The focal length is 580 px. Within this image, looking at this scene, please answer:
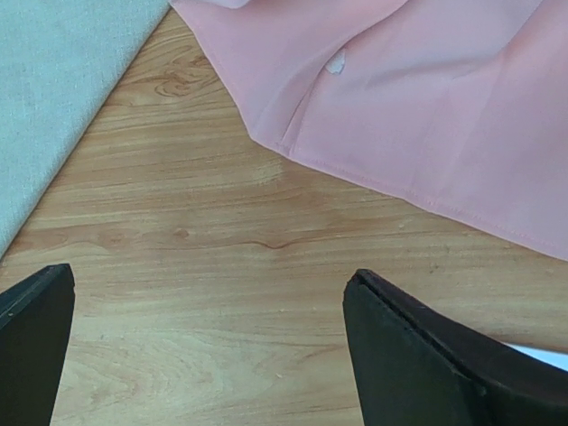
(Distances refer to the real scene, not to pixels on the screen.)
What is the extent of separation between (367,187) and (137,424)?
20.4 centimetres

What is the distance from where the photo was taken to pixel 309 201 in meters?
0.355

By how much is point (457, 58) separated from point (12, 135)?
294mm

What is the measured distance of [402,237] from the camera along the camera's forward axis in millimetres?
344

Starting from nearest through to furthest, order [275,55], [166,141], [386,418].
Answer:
[386,418] → [275,55] → [166,141]

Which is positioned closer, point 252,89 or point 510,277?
point 510,277

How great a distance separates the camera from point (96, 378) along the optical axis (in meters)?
0.365

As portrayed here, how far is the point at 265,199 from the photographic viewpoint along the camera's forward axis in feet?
1.181

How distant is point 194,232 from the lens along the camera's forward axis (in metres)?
0.365

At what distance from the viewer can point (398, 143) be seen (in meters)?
0.345

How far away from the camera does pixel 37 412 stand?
0.115m

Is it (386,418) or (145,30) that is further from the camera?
(145,30)

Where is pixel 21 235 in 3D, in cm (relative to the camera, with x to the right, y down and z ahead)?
(-18.3, 1.5, 38.5)

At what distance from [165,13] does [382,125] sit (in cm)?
16.4

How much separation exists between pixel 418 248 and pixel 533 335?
73 millimetres

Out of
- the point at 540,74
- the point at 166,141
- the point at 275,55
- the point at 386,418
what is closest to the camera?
the point at 386,418

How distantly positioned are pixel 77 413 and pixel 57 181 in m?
0.156

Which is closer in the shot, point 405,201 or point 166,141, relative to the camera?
point 405,201

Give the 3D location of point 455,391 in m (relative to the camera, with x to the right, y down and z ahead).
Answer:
(0.024, 0.025, 0.085)

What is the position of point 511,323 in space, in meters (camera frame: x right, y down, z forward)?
(0.121, 0.060, 0.330)

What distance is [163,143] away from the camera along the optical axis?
1.230ft

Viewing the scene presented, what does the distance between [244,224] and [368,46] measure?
0.126 m

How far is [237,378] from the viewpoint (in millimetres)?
351
